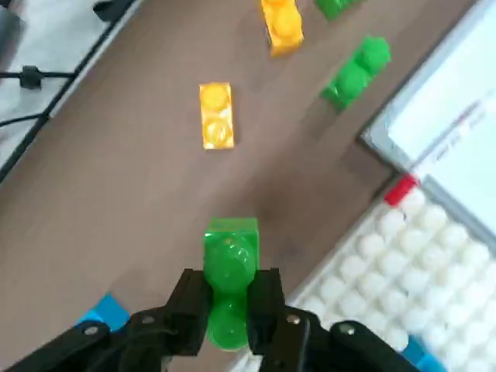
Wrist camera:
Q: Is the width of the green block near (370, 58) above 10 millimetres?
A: yes
